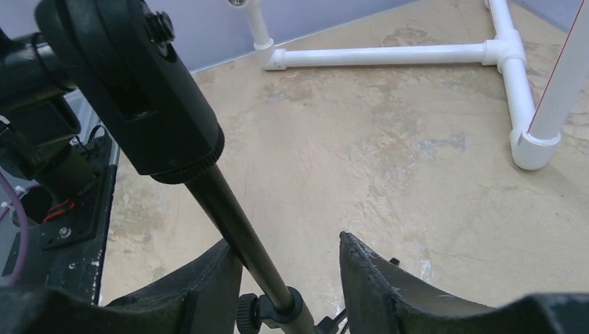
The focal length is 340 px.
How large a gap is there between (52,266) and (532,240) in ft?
1.754

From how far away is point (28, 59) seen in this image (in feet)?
0.271

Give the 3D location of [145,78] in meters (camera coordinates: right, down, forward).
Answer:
(-0.032, -0.019, 0.075)

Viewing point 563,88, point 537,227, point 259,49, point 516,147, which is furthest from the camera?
point 259,49

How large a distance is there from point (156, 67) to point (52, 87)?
3.4 centimetres

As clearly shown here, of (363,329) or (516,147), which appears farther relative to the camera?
(516,147)

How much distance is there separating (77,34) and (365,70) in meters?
0.514

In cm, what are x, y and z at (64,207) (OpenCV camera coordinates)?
(-31.6, 5.6, 46.4)

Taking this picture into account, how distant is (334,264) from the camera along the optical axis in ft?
1.129

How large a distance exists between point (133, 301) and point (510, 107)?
46.4 cm

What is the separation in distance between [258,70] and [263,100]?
92 mm

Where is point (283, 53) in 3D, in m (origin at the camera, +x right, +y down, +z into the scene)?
(-0.017, -0.187, 0.571)

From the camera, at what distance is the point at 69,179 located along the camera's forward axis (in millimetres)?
455

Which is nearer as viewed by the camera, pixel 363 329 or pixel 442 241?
pixel 363 329

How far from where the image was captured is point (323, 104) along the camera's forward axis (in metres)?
0.511

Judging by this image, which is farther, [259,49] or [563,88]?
[259,49]

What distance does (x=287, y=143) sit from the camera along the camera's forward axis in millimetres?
472

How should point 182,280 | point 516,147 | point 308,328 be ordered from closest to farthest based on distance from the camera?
point 182,280 < point 308,328 < point 516,147

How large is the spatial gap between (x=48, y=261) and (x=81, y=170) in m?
0.124

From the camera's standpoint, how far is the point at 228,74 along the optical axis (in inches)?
24.39

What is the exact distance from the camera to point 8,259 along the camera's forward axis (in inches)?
16.77

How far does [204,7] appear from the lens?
0.641 metres

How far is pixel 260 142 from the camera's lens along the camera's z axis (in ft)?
1.590
